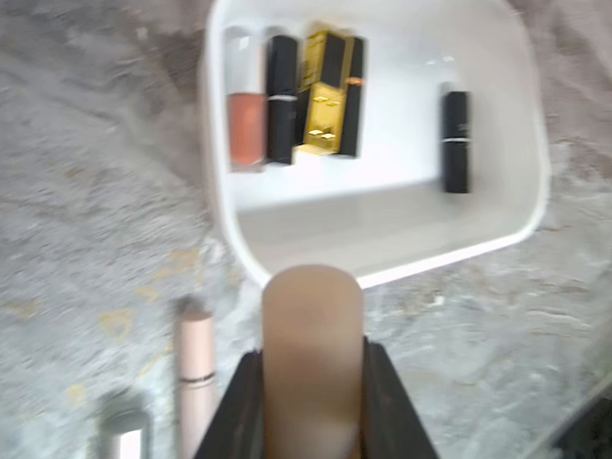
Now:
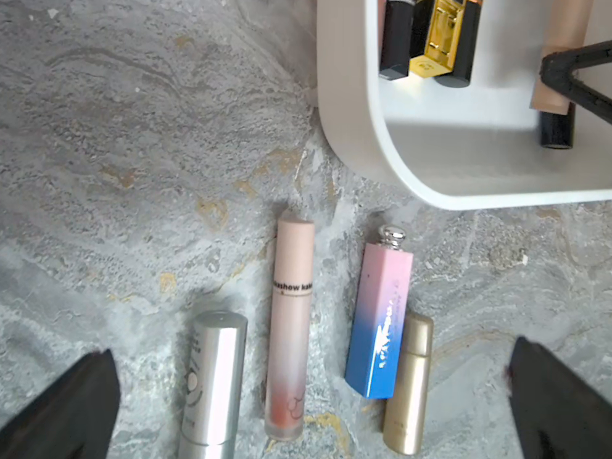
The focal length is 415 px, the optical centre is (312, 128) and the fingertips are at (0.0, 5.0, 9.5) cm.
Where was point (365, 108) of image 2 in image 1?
[222, 216]
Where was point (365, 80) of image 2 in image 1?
[219, 192]
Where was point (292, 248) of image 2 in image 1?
[192, 344]
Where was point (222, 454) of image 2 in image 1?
out of view
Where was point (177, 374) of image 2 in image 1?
out of view
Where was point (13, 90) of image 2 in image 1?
out of view
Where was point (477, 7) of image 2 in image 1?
[359, 86]
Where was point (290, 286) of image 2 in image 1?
[191, 379]
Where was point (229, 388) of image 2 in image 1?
out of view
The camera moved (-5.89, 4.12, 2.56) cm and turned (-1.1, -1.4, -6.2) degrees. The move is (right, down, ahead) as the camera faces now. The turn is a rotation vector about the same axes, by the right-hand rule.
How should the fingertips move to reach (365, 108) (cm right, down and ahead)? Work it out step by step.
In image 1: (222, 216)
Lens distortion: small
Without the rotation = (222, 216) rotated by (1.1, 1.4, 6.2) degrees = (224, 198)
Parallax in x = 224 - 365 = -141 px
Pixels from centre = 224 - 312 = -88 px
Depth = (focal length × move right - pixels from centre × move ahead) / parallax = (415 × (-5.89) - (-88) × 2.56) / (-141) = (-2444.35 - (-225.28)) / (-141) = -2219.07 / (-141) = 15.7 cm
Right of the camera = (x - centre x) × depth / focal length = (365 - 312) × 15.7 / 415 = 2.0 cm
Down from the camera = (y - centre y) × depth / focal length = (108 - 128) × 15.7 / 415 = -0.8 cm
From the fingertips = (right, down, depth) - fingertips = (2.0, -0.8, 15.7) - (0.0, 5.0, 9.5) = (2.0, -5.8, 6.2) cm
Between the fingers? no
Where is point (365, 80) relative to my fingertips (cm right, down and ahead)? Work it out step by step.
In image 1: (219, 192)
Lens distortion: small
Without the rotation = (219, 192) rotated by (1.1, 1.4, 6.2) degrees = (224, 174)
Parallax in x = 224 - 365 = -141 px
Pixels from centre = 224 - 312 = -88 px
Depth = (focal length × move right - pixels from centre × move ahead) / parallax = (415 × (-5.89) - (-88) × 2.56) / (-141) = (-2444.35 - (-225.28)) / (-141) = -2219.07 / (-141) = 15.7 cm
Right of the camera = (x - centre x) × depth / focal length = (365 - 312) × 15.7 / 415 = 2.0 cm
Down from the camera = (y - centre y) × depth / focal length = (80 - 128) × 15.7 / 415 = -1.8 cm
From the fingertips = (right, down, depth) - fingertips = (2.0, -1.8, 15.7) - (0.0, 5.0, 9.5) = (2.0, -6.8, 6.2) cm
Between the fingers? no
